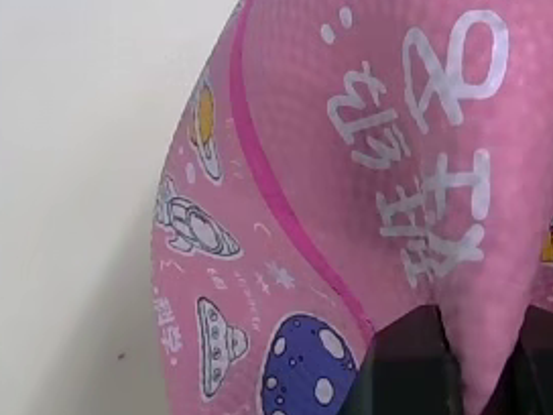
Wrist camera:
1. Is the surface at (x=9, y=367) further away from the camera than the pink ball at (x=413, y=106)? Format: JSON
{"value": true}
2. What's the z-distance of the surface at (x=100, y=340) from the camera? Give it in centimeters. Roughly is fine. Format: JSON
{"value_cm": 27}
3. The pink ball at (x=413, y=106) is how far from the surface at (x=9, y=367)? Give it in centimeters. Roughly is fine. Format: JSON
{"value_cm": 23}
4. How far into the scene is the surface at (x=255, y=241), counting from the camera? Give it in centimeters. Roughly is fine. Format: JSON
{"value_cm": 14}
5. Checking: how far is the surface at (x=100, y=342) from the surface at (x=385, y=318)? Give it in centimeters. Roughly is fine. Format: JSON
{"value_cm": 18}
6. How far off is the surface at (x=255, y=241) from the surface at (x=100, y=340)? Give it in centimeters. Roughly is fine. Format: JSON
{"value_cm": 15}
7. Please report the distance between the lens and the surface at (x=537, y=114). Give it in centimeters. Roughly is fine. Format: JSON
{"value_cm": 8}
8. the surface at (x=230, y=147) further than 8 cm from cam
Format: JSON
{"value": true}
